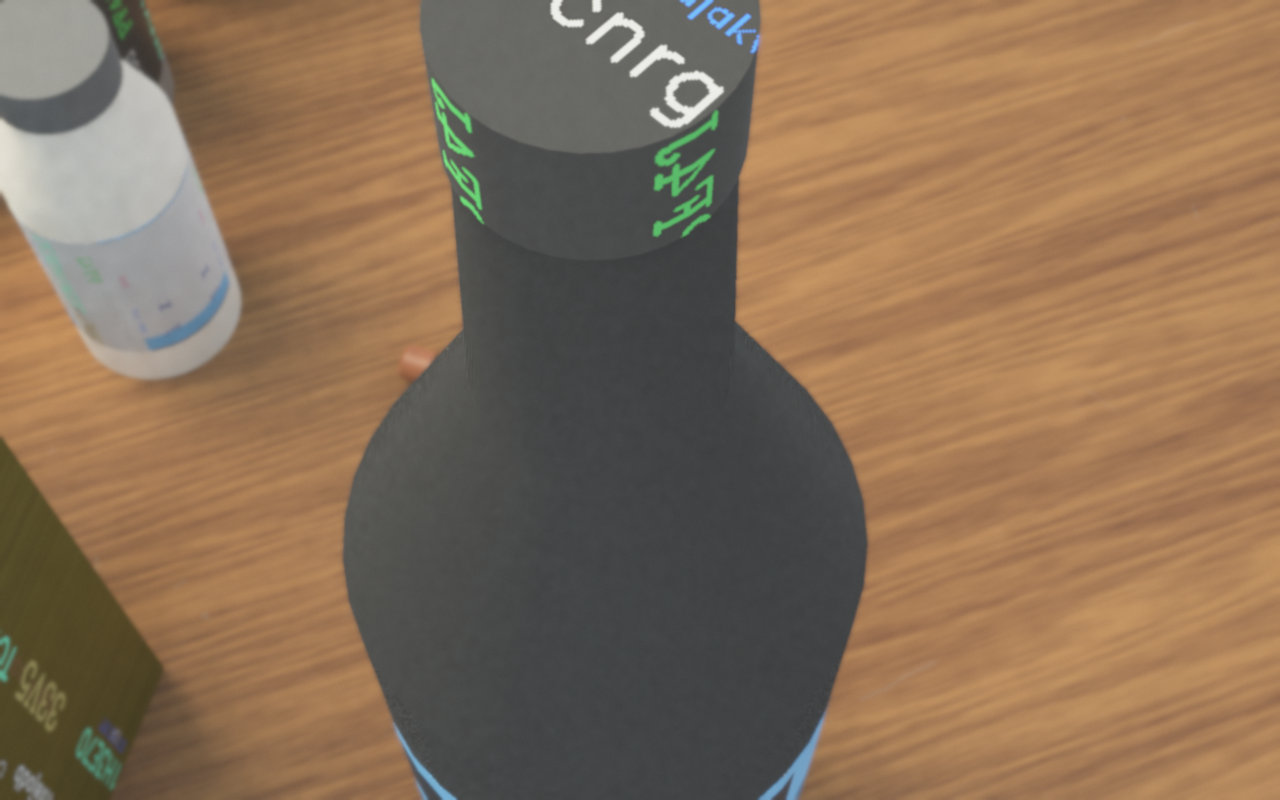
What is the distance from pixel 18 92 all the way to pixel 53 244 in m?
0.050

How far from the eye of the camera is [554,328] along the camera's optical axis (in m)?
0.179

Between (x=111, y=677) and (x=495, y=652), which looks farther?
(x=111, y=677)

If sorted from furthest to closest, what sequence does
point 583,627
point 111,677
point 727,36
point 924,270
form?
point 924,270
point 111,677
point 583,627
point 727,36

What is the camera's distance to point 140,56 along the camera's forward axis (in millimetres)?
491

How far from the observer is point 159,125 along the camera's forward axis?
1.362 feet

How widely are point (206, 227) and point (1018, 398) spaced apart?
21.7 centimetres

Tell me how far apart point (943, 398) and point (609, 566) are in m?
0.278

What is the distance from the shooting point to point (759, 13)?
6.20 inches

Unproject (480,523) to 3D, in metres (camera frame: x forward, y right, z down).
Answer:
(0.218, -0.019, 0.015)

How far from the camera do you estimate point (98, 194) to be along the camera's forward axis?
408mm

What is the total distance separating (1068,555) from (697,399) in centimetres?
28.2

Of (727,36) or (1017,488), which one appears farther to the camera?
(1017,488)

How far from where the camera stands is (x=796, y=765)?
28.5cm

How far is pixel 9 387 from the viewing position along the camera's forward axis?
0.479m

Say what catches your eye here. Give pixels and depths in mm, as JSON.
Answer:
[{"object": "bottle", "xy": [602, 436], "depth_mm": 197}]

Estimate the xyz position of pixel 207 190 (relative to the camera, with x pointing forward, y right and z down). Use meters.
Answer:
(0.509, -0.123, -0.059)

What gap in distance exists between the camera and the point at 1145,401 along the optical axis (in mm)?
479
